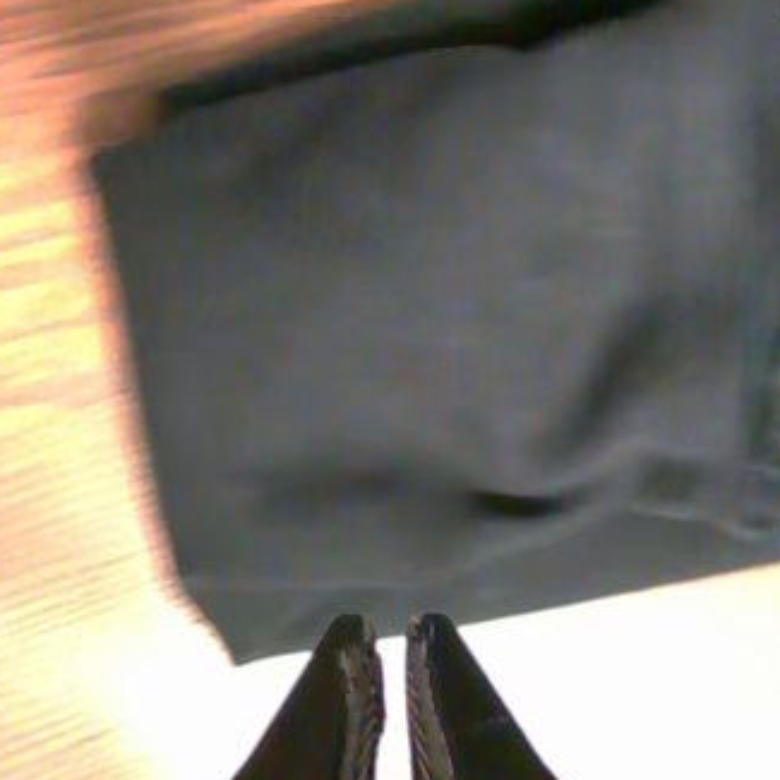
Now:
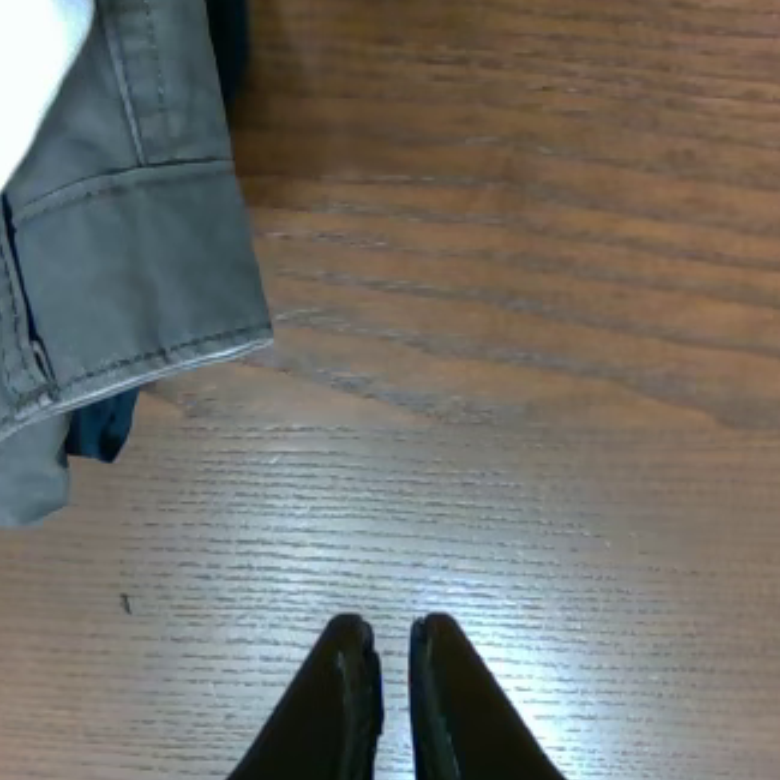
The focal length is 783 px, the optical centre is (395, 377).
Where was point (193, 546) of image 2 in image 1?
out of view
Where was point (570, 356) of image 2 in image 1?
out of view
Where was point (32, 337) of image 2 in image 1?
out of view
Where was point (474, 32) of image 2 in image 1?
out of view
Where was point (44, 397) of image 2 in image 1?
out of view
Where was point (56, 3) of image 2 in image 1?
out of view
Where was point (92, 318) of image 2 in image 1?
out of view
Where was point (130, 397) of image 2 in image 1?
out of view
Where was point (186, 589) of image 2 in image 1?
out of view
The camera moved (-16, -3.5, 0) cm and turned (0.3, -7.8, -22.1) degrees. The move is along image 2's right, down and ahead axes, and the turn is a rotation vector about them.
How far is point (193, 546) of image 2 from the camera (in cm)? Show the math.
Match in image 1: out of view, so can't triangulate
Depth ≈ 24.4 cm
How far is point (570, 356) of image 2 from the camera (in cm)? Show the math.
Match in image 1: out of view, so can't triangulate
Depth ≈ 23.2 cm
